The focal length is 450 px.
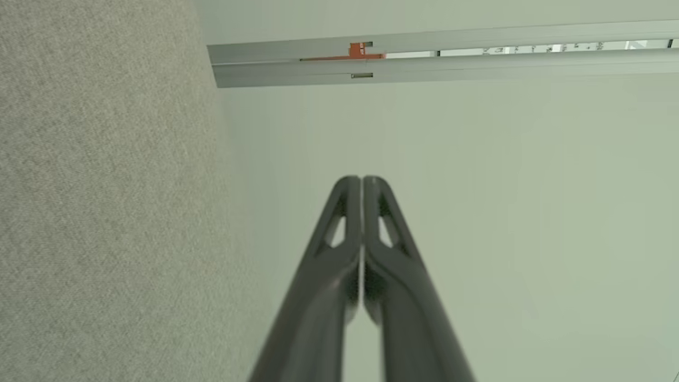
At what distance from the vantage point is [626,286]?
0.924 meters

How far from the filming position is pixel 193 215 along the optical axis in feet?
1.115

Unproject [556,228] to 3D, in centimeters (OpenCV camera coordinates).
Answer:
(41.9, 7.1, 85.0)

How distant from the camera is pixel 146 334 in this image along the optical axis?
0.269 metres

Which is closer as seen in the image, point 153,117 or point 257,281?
point 153,117

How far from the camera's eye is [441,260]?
2.982 feet

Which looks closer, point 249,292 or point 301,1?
point 249,292

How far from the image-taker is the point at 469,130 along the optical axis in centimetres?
74.7

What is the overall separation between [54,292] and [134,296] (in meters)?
0.064

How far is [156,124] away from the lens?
285mm

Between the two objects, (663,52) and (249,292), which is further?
(663,52)

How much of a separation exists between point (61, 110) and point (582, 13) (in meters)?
0.687

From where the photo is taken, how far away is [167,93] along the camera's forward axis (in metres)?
0.302

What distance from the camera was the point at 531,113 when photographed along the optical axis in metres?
0.723

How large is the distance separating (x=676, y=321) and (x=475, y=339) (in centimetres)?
44.1

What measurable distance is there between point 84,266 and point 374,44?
55.9 centimetres

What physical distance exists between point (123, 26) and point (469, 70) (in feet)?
1.831

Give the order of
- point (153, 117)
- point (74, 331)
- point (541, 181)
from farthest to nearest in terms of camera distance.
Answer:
1. point (541, 181)
2. point (153, 117)
3. point (74, 331)

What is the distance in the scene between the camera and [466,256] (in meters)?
0.901

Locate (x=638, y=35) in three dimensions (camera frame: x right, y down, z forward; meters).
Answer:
(0.452, -0.236, 0.641)

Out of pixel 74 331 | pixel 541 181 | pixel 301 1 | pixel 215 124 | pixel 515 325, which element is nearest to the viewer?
pixel 74 331

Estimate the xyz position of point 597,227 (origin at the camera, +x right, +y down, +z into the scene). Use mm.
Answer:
(496, 70, 844)

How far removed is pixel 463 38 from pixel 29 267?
63.1cm
